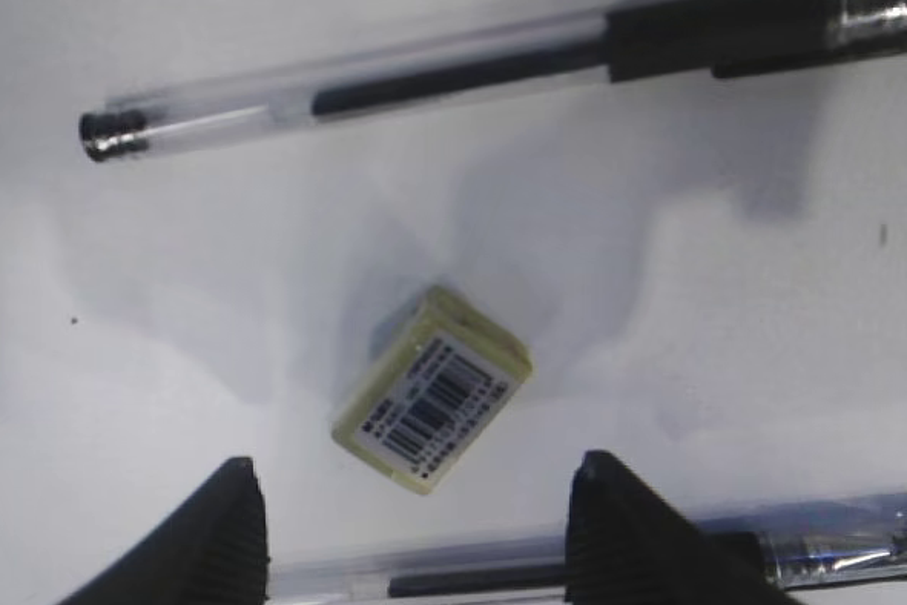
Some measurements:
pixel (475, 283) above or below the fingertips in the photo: above
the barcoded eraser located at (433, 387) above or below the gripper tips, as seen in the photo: above
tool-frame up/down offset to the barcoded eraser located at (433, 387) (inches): 0.3 up
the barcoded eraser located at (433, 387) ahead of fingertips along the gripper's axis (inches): 0.5
